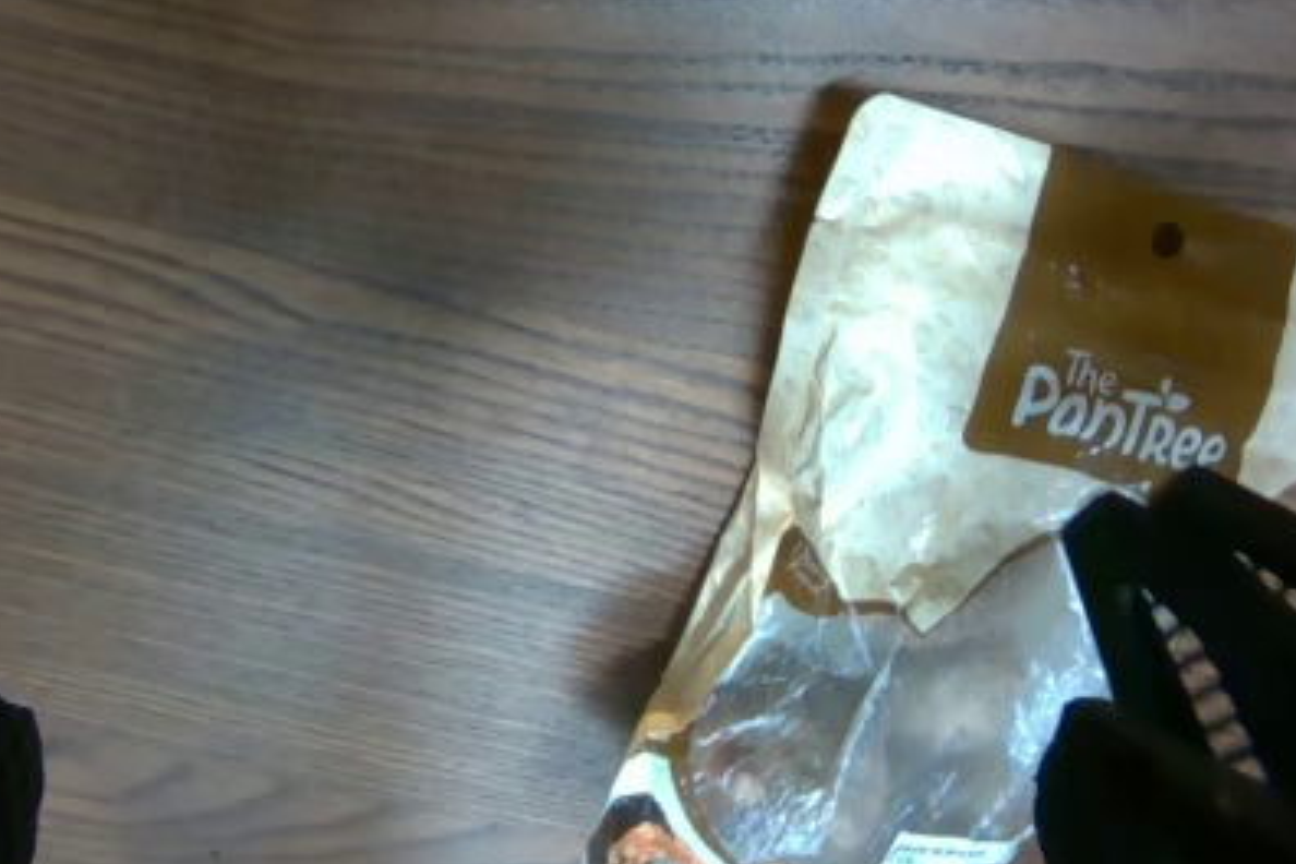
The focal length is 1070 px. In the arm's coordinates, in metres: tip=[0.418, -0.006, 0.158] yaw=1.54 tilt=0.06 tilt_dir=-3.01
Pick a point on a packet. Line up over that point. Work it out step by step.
Packet: pixel (1071, 335)
Where the gripper would land: (533, 241)
Gap right in the image ~ 0.120 m
Gap up in the image ~ -0.014 m
Image right, in the arm's axes = (cos(yaw), sin(yaw)) = (cos(1.54), sin(1.54)) = (0.031, 1.000)
Image up, in the arm's axes = (-sin(yaw), cos(yaw)) = (-1.000, 0.031)
Move = gap right * image right + gap up * image up = 0.120 * (0.031, 1.000) + (-0.014) * (-1.000, 0.031) = (0.018, 0.120) m
Target = tip + move = (0.418, -0.006) + (0.018, 0.120) = (0.436, 0.114) m
Length of the move = sqrt(0.018**2 + 0.120**2) = 0.121 m
Lined up before the move (within 0.02 m)? 0.121 >= 0.02, so no
